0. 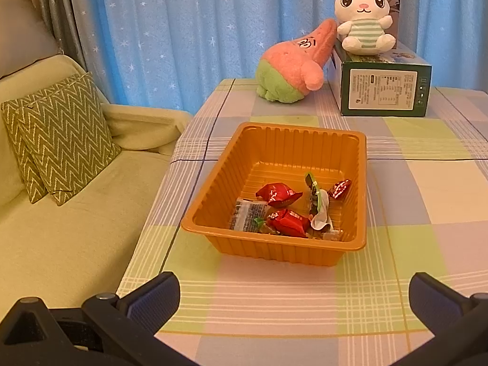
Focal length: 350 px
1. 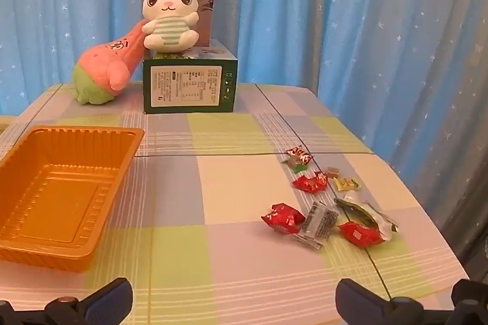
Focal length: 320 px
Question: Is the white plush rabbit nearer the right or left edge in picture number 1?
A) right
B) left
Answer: B)

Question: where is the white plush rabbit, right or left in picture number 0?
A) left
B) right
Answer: B)

